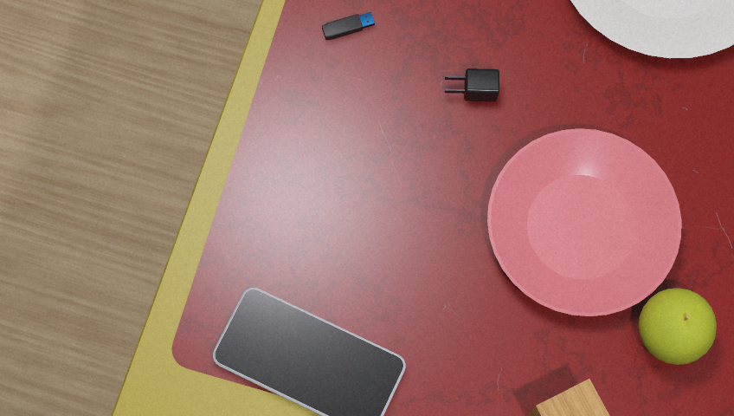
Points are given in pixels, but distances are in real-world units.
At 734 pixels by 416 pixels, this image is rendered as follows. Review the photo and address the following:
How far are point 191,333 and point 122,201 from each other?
2.399 feet

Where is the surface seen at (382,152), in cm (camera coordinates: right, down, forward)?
(1.4, -5.0, 129.1)

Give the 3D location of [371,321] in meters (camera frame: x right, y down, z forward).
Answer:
(0.004, 0.098, 1.248)

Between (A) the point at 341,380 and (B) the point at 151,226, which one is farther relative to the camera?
(B) the point at 151,226

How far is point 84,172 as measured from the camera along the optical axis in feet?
6.41

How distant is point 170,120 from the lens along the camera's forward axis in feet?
6.48

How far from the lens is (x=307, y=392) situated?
1223mm

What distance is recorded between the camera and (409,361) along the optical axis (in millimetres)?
1239

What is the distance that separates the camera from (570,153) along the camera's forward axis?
127.8cm

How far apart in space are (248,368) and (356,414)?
10.0 centimetres

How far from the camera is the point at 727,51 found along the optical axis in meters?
1.32

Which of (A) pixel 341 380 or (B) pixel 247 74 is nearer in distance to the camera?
(A) pixel 341 380

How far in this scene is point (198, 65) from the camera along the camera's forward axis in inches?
78.65

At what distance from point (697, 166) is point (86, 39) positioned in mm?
1015

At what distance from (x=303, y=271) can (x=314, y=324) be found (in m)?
0.05

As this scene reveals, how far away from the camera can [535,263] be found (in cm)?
125.6

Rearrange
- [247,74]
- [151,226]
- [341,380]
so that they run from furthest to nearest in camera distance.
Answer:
[151,226]
[247,74]
[341,380]

